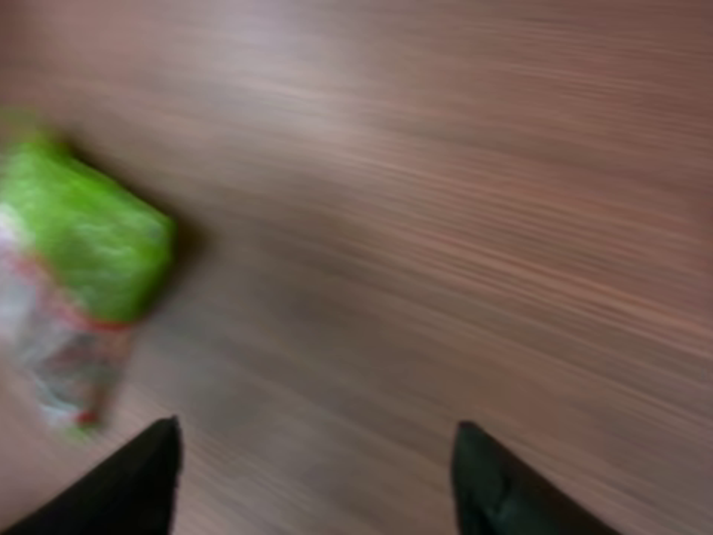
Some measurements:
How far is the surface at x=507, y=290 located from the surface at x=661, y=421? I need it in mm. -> About 69 mm
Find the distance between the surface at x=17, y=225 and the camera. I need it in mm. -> About 274 mm
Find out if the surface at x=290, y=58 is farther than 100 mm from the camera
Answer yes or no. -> Yes
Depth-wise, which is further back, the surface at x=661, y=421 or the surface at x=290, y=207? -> The surface at x=290, y=207
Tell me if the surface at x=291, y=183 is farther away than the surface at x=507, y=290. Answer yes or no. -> Yes
